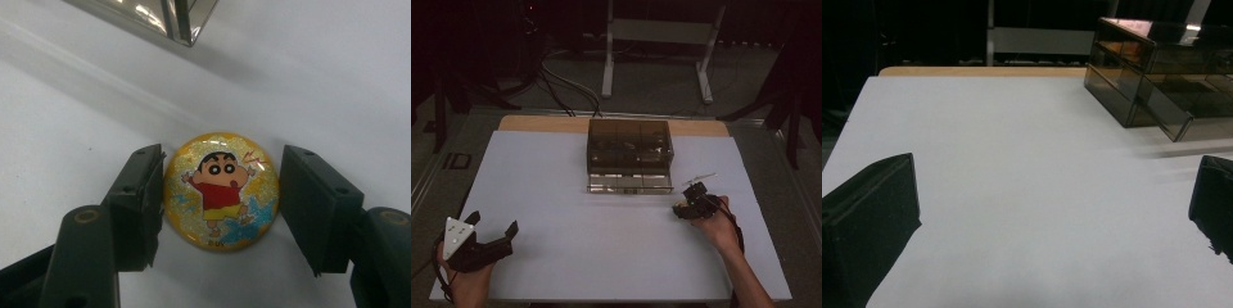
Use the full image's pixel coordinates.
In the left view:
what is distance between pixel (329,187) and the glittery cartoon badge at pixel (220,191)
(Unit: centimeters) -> Roughly 3.2 cm.
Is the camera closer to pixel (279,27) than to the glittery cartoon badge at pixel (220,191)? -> No.
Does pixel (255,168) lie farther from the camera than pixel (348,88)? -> No.
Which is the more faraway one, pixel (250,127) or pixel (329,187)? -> Pixel (250,127).
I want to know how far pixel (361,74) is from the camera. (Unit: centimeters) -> Roughly 12.5 cm.
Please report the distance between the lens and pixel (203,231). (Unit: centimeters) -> Roughly 8.8 cm.
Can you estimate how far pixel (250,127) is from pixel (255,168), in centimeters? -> Roughly 3.1 cm.
